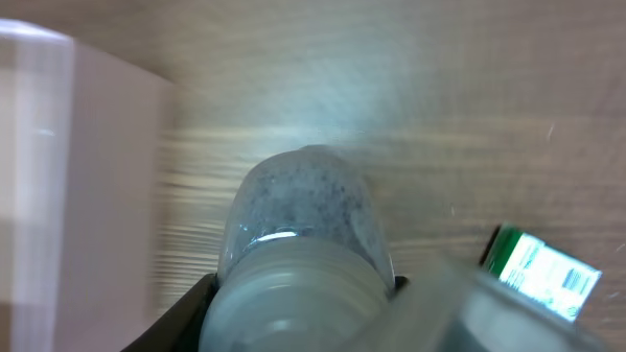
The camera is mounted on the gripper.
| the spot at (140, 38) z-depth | 0.236 metres |
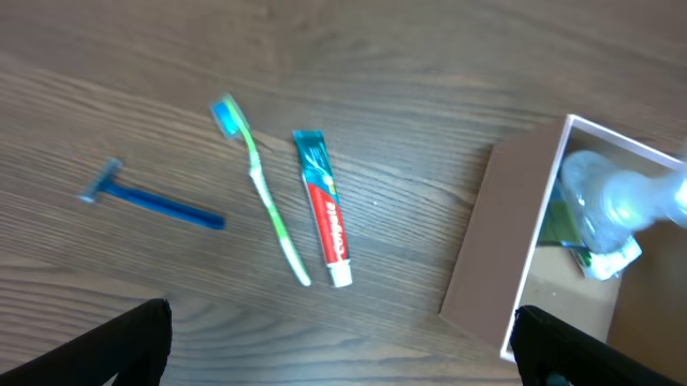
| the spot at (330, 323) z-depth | 0.321 metres |
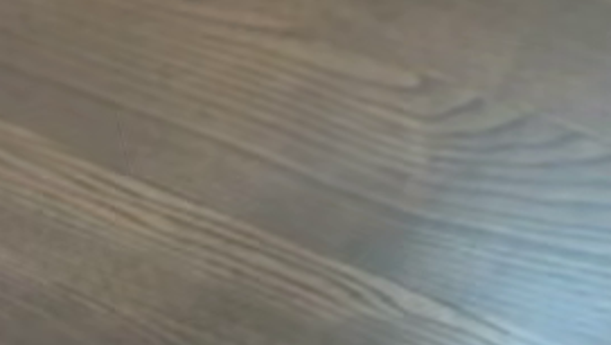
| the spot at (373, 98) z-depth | 0.439 metres |
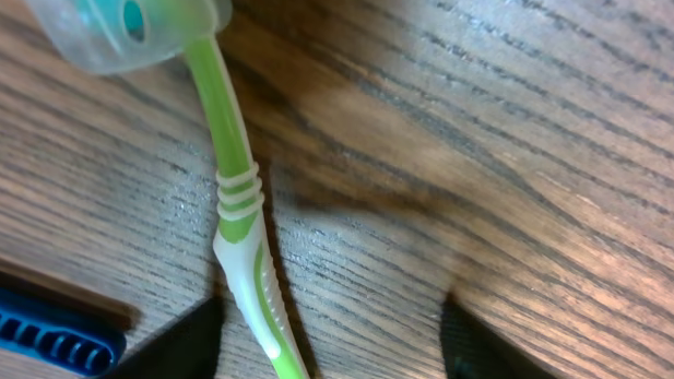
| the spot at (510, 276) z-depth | 0.088 metres |
